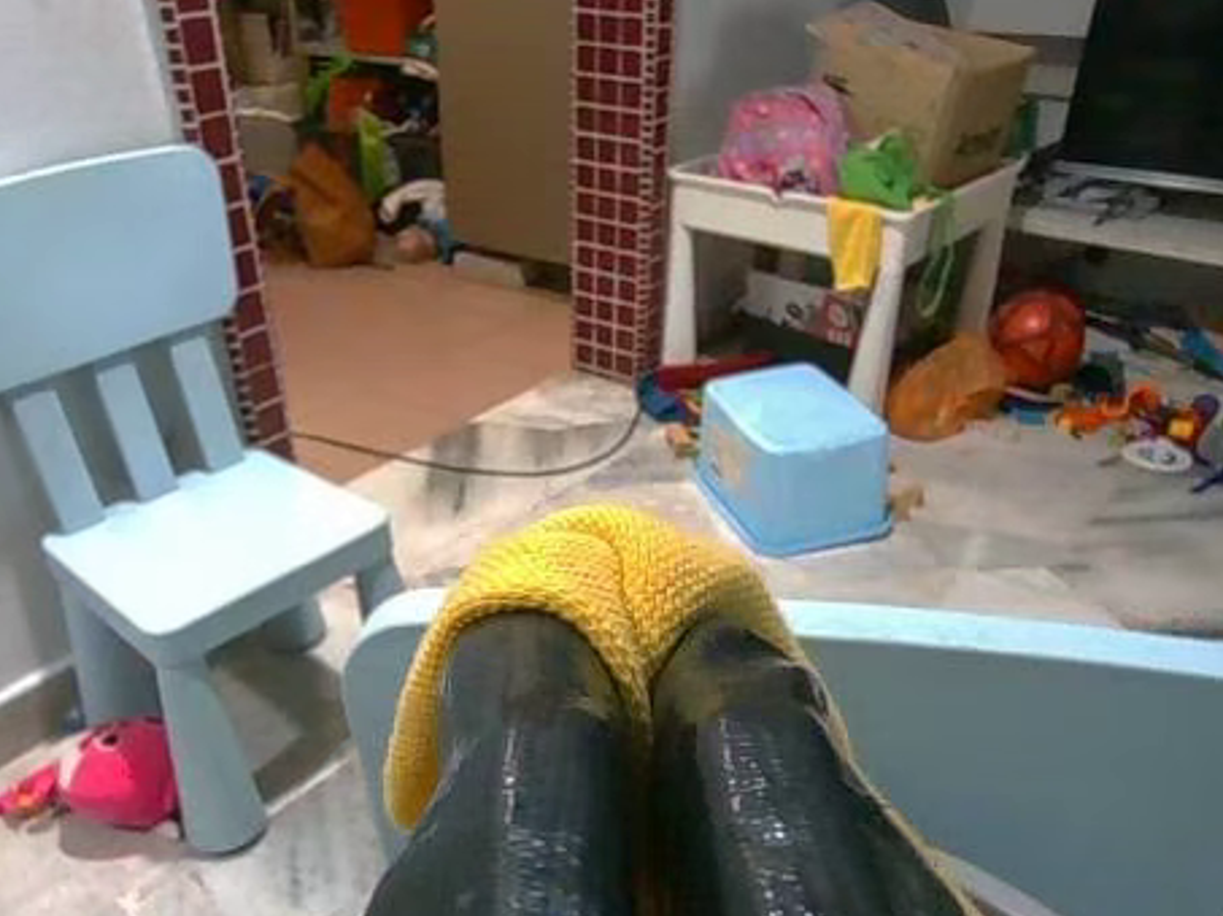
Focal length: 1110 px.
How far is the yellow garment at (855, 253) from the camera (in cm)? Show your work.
True size ≈ 13.0 cm
Endpoints: (855, 201), (855, 287)
Apparent size = 287 − 201 = 86 px
Distance from the camera = focal length × true size / apparent size = 1110 × 13.0 / 86 = 167.8 cm
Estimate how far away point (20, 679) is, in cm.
125.8
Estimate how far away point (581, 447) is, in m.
1.86
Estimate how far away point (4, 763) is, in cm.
126.0
